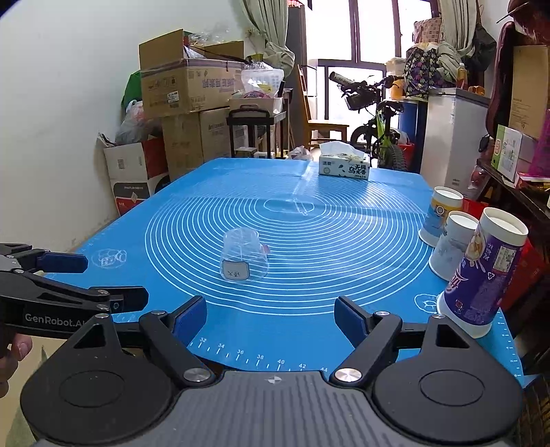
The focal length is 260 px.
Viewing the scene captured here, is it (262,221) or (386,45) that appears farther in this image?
(386,45)

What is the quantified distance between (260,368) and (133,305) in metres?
0.119

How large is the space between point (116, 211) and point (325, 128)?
167.1 centimetres

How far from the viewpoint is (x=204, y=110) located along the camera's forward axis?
3.062 ft

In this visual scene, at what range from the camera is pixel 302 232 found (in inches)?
15.78

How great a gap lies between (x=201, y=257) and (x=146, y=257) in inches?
3.60

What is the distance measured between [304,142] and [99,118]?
1613 mm

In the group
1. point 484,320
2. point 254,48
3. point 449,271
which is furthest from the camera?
point 254,48

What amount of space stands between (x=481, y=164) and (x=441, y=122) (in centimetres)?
48.6

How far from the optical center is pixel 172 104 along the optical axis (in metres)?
0.855

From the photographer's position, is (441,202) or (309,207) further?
(309,207)

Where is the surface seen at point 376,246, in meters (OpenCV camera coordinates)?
(0.151, 0.007, 0.361)

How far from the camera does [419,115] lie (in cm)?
167.9

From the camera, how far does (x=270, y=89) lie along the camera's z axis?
0.930 m

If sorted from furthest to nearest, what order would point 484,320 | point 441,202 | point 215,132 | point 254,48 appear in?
point 254,48 > point 215,132 > point 441,202 > point 484,320

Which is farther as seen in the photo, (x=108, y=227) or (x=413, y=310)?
(x=108, y=227)

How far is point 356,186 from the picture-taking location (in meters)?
0.570

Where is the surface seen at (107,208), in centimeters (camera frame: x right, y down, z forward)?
(-98.1, -19.4, 126.3)

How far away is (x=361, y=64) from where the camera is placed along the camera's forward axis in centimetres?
239.5

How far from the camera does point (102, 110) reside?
3.398 feet

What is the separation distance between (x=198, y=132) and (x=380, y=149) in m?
0.828

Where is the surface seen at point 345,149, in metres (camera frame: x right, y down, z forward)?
(0.178, -0.234, 0.606)

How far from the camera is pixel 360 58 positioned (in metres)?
2.367
